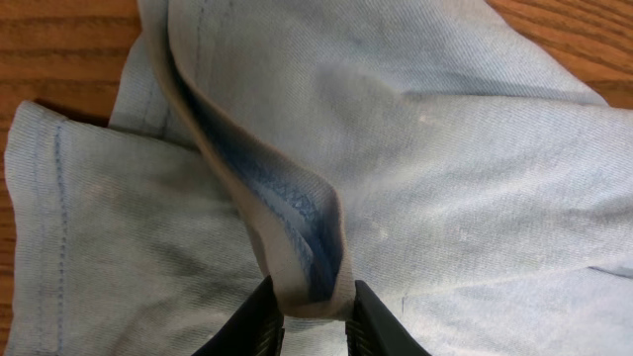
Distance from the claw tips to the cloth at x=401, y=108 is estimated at 6.9 centimeters.
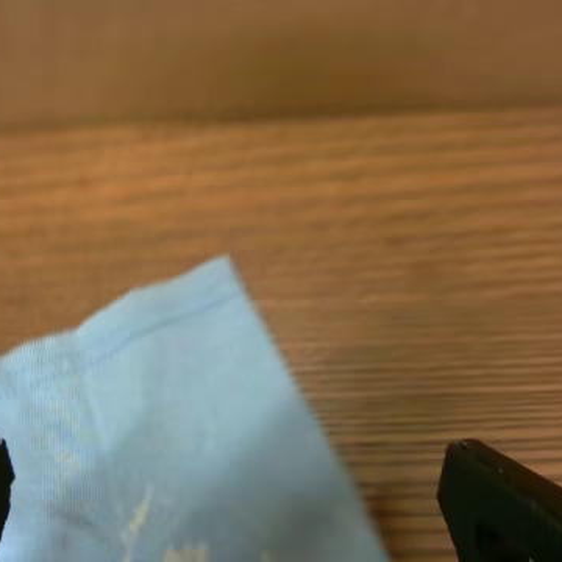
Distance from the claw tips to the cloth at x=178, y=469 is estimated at 6.1 centimeters.
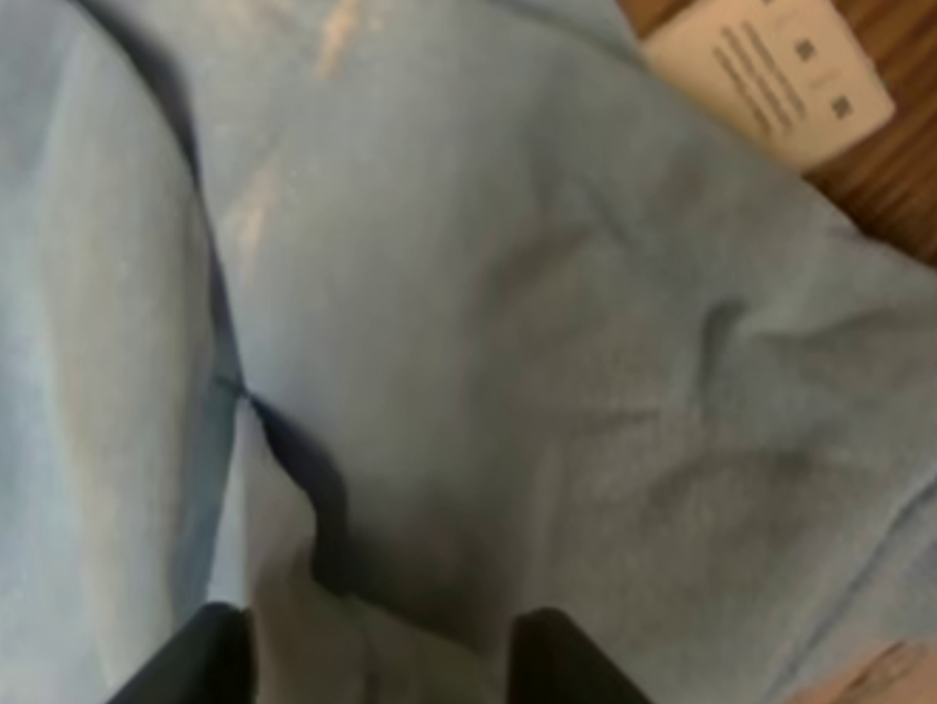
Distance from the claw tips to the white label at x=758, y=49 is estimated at 8.8 centimeters.
